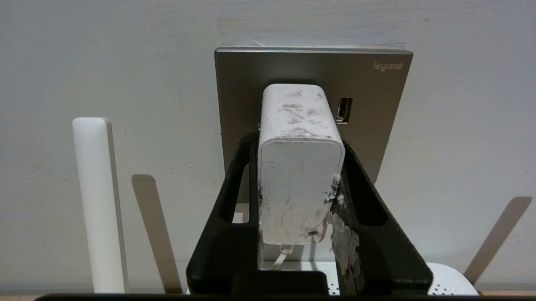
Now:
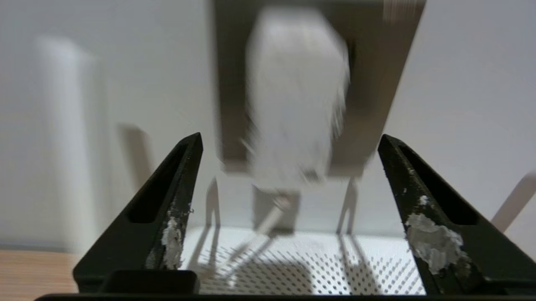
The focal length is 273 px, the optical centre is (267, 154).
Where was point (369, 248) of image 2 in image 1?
hidden
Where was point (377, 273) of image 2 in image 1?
hidden
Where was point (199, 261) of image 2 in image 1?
hidden
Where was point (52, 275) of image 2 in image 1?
out of view
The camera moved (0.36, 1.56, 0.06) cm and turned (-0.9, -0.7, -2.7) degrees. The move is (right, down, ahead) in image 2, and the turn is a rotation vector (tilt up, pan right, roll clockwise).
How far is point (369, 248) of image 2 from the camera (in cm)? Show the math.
Same point in image 1: hidden, so can't triangulate
Depth by eye ~ 21.6 cm
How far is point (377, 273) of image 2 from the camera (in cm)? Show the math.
Same point in image 1: hidden, so can't triangulate
Depth by eye ~ 20.8 cm
